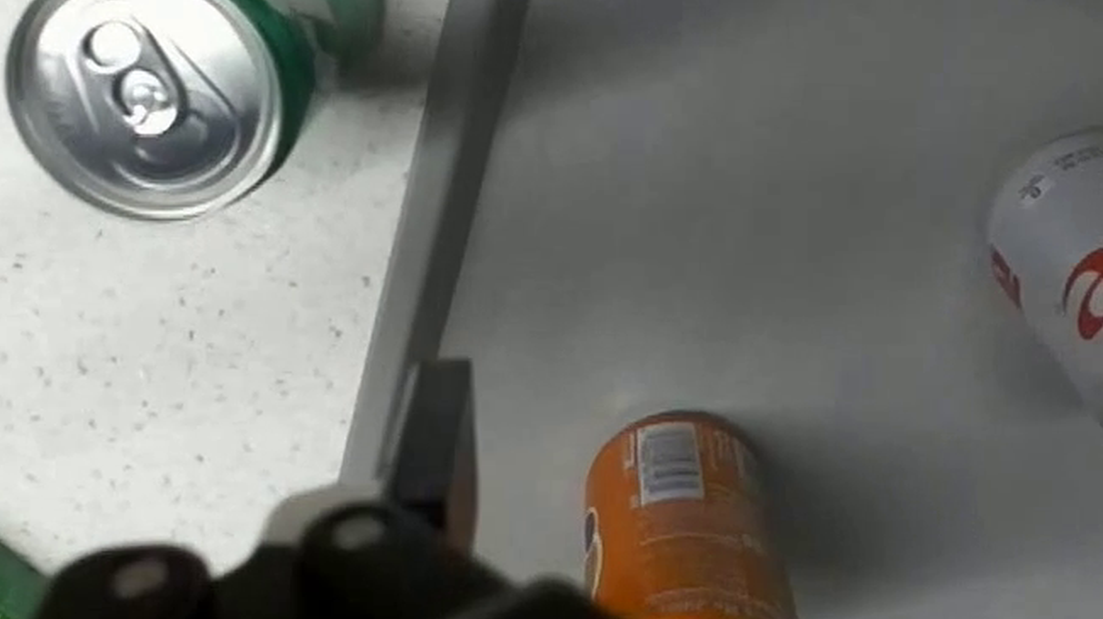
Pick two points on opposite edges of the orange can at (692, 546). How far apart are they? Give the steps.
Real size: about 5.2 cm
Endpoints: (584, 568), (767, 532)
Size in pixels = sqrt((767 - 584)^2 + (568 - 532)^2) = 187 px
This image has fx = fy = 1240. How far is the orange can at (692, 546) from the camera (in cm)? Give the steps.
Depth = focal length * real size / size in pixels = 1240 * 5.2 / 187 = 34.5 cm
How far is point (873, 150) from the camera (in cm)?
35.5
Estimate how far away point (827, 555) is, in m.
0.415
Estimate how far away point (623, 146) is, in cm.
35.6
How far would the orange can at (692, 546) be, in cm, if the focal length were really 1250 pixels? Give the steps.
Depth = focal length * real size / size in pixels = 1250 * 5.2 / 187 = 34.8 cm
